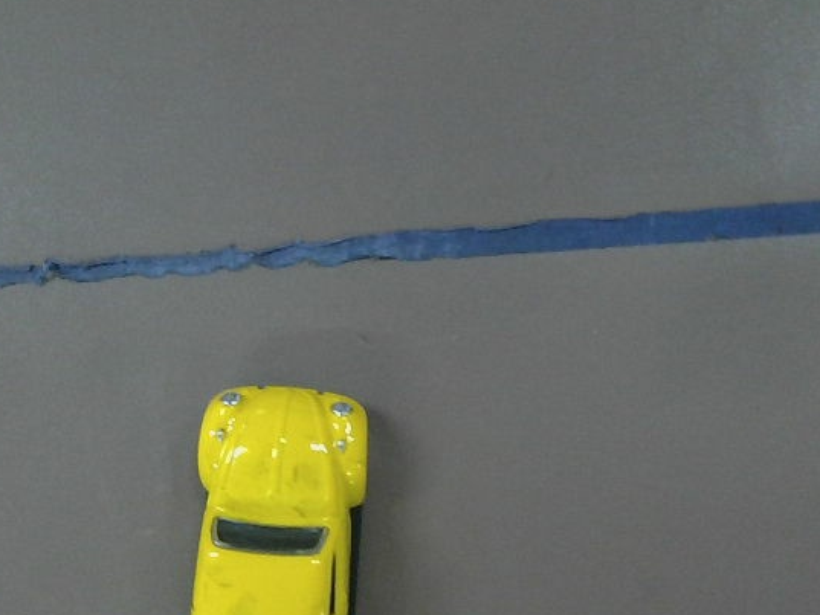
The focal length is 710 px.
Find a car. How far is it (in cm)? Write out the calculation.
Position in the image: (281, 449)
Edge pixels: (199, 545), (354, 556)
Apparent size = sqrt((354 - 199)^2 + (556 - 545)^2) = 155 px
Physical size ≈ 4.2 cm
Depth = focal length * physical size / apparent size = 710 * 4.2 / 155 = 19.2 cm
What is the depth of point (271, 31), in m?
0.226
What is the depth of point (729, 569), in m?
0.208
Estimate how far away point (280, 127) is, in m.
0.224
